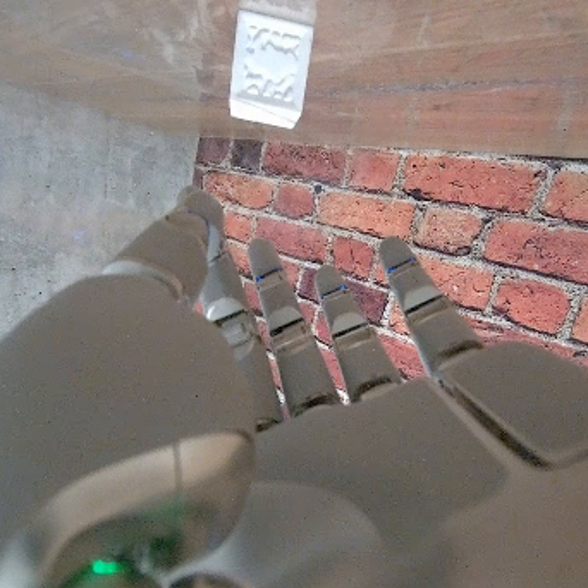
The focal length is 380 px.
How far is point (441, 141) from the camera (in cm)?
52.2
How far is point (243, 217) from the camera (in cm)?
83.7
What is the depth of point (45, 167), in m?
0.734
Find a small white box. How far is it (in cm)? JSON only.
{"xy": [272, 64], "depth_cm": 26.9}
